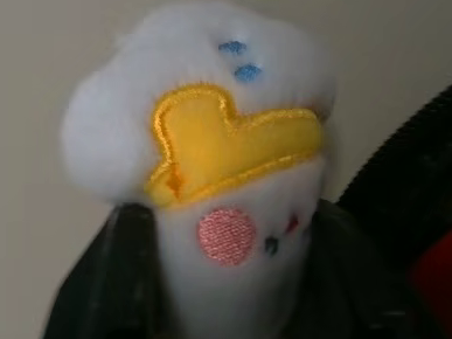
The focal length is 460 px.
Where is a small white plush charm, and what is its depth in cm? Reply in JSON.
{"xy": [197, 126], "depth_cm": 7.7}
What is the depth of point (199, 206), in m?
0.07
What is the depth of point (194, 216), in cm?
7.3
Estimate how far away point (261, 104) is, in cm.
7.7
